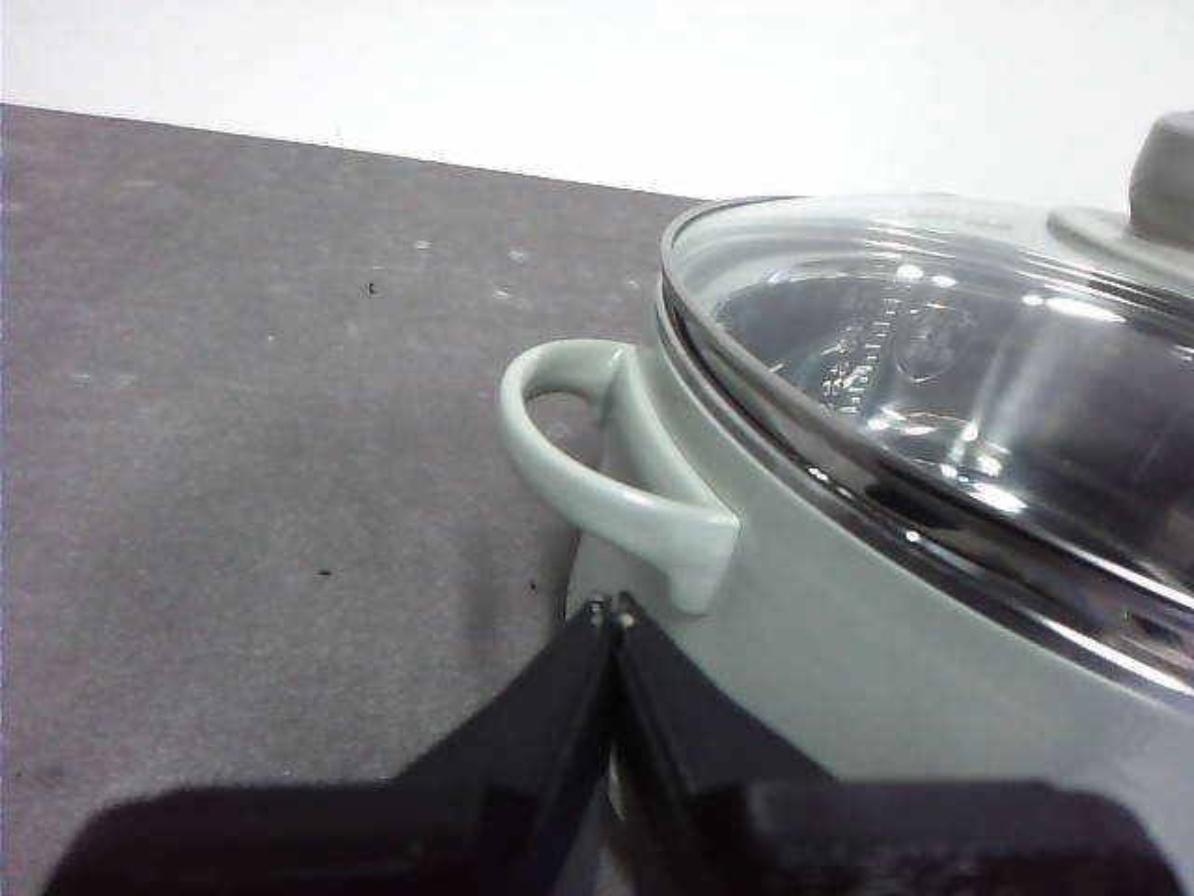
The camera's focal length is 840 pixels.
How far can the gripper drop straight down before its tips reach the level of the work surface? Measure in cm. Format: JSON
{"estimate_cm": 12.2}
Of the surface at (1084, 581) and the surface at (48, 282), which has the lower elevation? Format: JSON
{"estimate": "surface at (48, 282)"}
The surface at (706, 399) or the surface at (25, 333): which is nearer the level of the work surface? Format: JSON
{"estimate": "surface at (25, 333)"}
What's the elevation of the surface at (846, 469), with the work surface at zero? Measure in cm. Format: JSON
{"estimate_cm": 13.9}
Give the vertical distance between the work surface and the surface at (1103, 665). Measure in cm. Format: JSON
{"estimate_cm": 13.1}
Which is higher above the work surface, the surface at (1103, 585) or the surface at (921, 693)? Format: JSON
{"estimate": "surface at (1103, 585)"}
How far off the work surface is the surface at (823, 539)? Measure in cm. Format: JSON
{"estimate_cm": 12.8}
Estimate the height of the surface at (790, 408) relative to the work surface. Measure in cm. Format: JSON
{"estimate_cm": 14.3}
